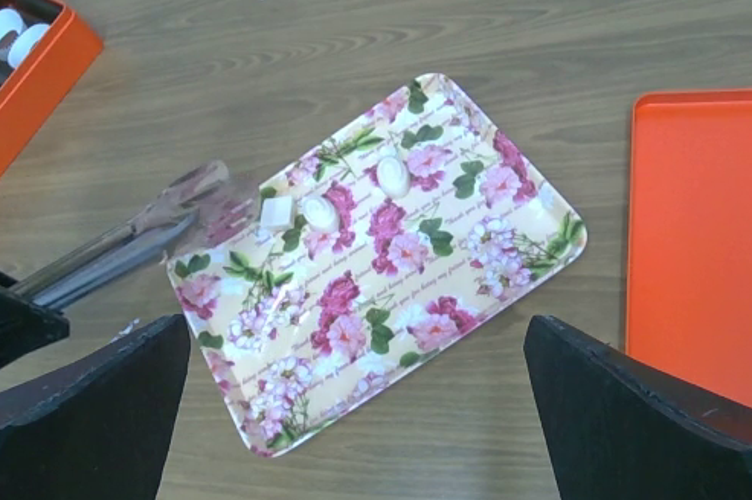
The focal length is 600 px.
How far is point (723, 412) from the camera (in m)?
0.087
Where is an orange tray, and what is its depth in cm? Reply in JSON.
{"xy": [731, 252], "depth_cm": 40.1}
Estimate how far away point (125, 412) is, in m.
0.116
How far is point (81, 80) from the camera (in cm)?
67.7
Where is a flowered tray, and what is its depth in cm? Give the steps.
Position in the image: (310, 320)
Edges: (210, 365), (519, 152)
Apparent size = sqrt((519 - 210)^2 + (365 - 152)^2) = 375 px
Actual size ≈ 29.6 cm
Depth = focal length * actual size / apparent size = 600 * 29.6 / 375 = 47.4 cm
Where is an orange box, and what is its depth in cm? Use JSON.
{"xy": [26, 92], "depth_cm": 63.8}
